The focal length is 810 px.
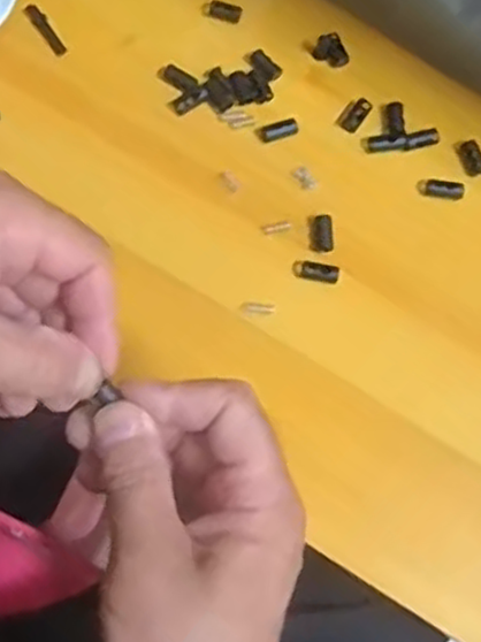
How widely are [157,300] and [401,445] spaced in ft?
0.45

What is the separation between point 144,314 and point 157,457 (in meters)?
0.13

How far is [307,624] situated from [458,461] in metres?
0.11

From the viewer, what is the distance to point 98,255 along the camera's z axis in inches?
11.31

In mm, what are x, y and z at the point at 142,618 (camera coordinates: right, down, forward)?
(-32, 95, 265)

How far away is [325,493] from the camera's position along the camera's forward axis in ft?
1.31

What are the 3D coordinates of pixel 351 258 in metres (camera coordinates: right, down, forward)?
(0.056, -0.032, 0.415)

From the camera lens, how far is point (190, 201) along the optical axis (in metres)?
0.42

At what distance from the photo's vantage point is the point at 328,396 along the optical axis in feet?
1.33

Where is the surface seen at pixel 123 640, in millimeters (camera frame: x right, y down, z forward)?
(-38, 102, 266)

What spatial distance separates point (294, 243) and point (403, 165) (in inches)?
2.91

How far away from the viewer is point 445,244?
42.2 centimetres

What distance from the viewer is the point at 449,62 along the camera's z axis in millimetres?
430

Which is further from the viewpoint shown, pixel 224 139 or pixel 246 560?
pixel 224 139

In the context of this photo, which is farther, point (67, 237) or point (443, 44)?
point (443, 44)

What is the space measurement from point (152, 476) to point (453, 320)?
194 mm

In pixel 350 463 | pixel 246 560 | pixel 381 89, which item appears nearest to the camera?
pixel 246 560

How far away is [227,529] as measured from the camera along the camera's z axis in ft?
0.91

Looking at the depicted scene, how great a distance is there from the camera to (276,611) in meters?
0.29

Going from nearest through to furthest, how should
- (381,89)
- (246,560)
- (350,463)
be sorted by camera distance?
1. (246,560)
2. (350,463)
3. (381,89)

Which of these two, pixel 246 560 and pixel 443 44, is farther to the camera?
pixel 443 44

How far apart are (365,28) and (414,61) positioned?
1.37 inches

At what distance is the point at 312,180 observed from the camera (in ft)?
1.40
